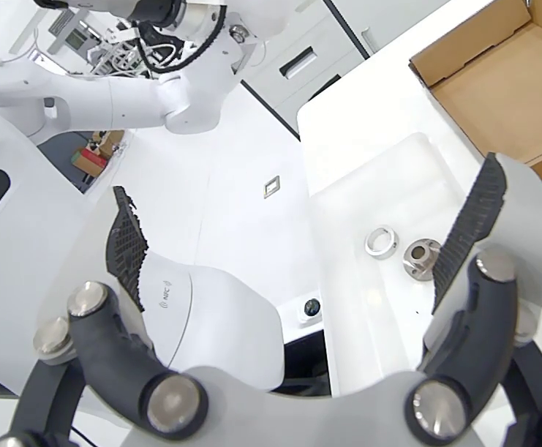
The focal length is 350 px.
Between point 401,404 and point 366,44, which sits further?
point 366,44

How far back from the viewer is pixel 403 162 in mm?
457

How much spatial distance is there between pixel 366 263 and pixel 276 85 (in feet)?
2.688

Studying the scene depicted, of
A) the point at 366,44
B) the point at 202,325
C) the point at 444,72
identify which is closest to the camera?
the point at 202,325

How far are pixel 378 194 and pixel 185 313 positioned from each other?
314 millimetres

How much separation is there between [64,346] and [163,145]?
15.596ft

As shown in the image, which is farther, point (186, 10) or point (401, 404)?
point (186, 10)

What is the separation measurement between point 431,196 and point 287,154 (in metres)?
1.904

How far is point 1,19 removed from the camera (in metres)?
5.103

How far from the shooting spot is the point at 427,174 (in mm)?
480

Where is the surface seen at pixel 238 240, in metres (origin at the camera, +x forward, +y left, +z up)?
(2.249, 0.222, -0.098)

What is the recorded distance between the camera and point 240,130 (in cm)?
311.7

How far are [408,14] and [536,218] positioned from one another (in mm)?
1115

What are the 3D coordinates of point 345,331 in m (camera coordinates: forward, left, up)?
(0.481, -0.094, -0.142)

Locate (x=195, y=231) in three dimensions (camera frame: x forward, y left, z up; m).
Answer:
(2.715, 0.582, -0.051)

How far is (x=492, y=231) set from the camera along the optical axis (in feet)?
0.254

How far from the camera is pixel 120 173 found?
5.078 metres

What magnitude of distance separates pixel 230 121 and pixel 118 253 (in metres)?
3.449

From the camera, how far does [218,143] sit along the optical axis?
10.885ft

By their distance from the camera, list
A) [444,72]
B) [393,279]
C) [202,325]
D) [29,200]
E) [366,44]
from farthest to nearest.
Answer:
[366,44] > [444,72] > [202,325] > [393,279] > [29,200]

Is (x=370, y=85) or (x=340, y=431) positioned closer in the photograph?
(x=340, y=431)

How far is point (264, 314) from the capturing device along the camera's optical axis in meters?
0.611

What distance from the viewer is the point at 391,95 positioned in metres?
0.661
